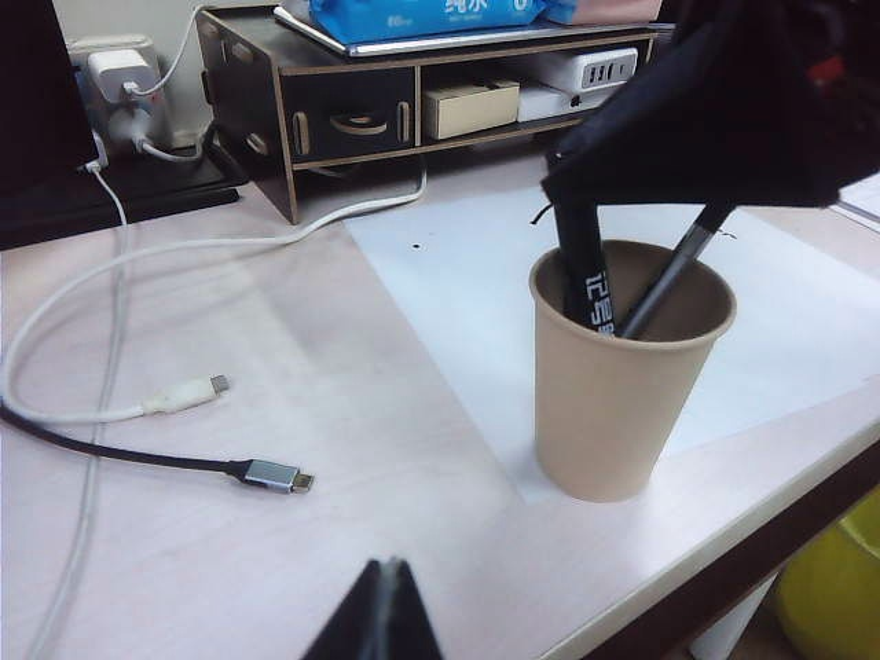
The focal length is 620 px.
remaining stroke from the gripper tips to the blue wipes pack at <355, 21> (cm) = 41.4
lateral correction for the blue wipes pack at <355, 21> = left
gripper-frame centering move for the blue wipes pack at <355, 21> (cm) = left by 6.1 / up by 5.7
